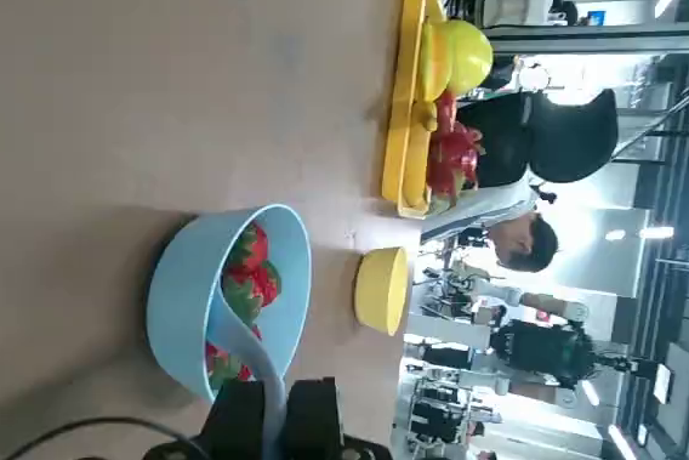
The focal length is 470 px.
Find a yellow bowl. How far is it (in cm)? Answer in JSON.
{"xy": [382, 276], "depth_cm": 57.0}
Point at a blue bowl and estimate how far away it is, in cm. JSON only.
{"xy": [186, 290], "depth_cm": 21.9}
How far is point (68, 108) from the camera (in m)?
0.184
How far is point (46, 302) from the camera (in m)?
0.187
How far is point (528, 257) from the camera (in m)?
1.512
